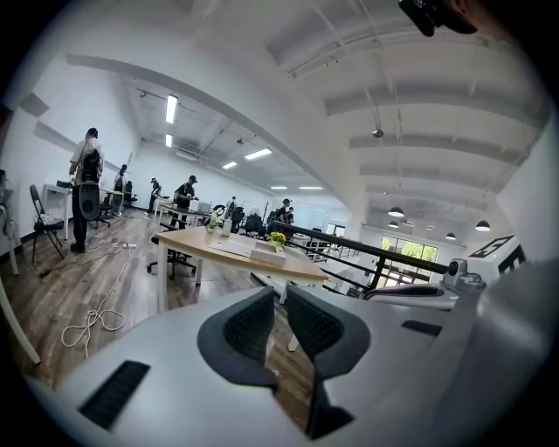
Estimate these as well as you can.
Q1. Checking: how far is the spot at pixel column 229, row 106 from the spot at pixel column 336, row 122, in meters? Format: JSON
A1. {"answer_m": 2.69}

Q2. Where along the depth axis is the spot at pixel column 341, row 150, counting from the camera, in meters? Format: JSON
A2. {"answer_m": 3.20}

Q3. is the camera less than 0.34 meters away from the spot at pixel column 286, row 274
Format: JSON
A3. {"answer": false}

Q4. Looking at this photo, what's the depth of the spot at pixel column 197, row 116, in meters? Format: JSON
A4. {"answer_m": 2.90}

